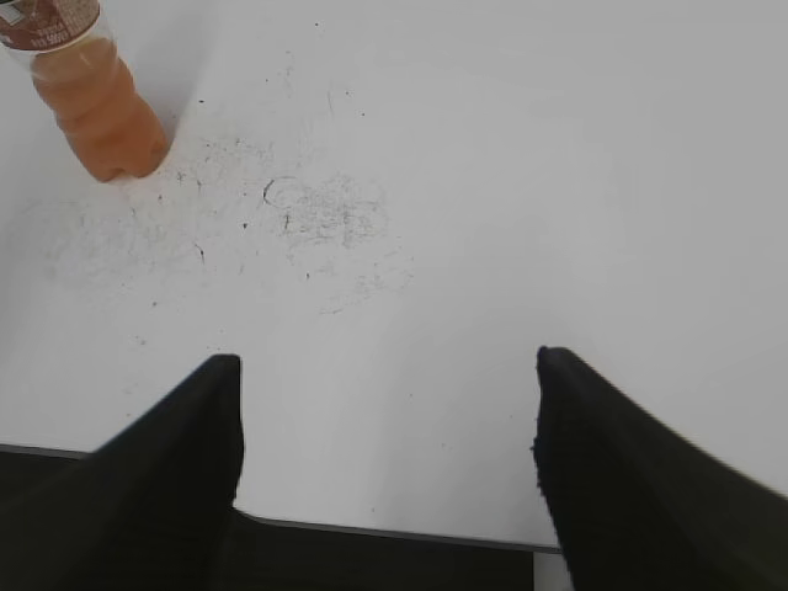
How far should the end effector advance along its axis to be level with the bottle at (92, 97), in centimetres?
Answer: approximately 28.8 centimetres
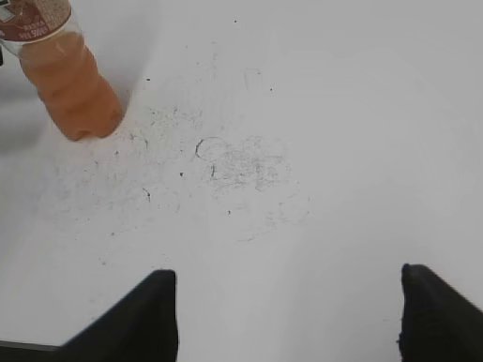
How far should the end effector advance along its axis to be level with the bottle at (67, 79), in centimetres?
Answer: approximately 29.0 centimetres
